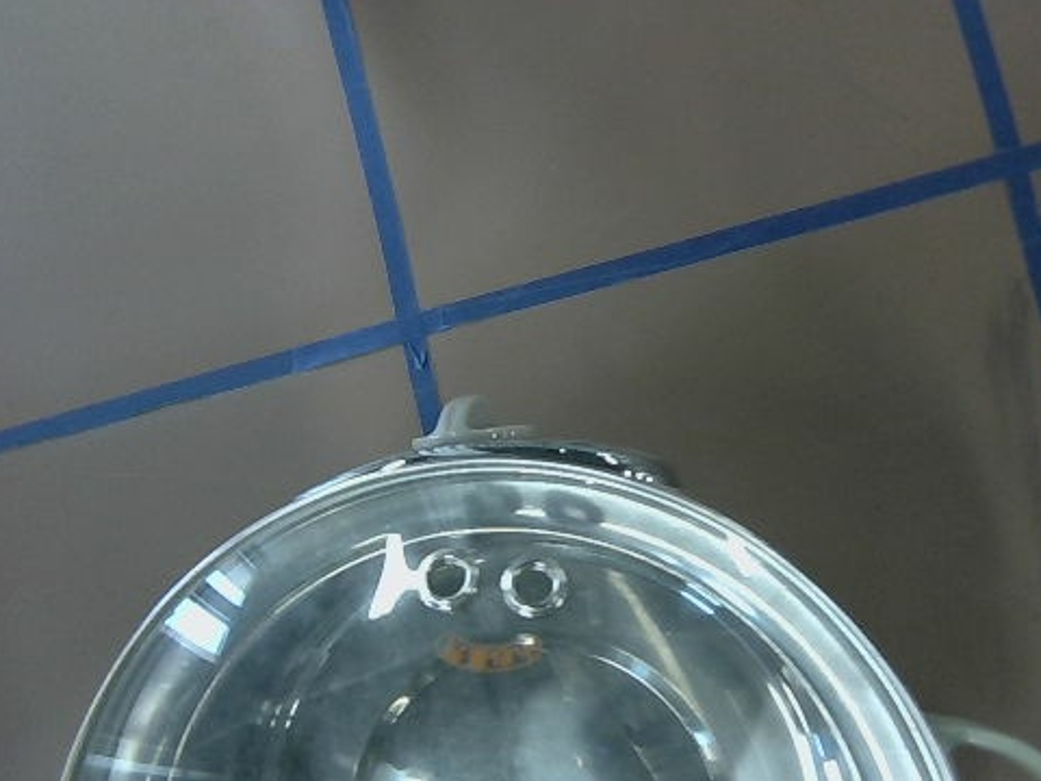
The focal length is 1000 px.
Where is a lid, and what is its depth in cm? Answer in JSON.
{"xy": [521, 690], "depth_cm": 32.3}
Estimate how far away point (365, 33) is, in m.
0.411
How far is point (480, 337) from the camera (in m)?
0.401
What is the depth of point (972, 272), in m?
0.383
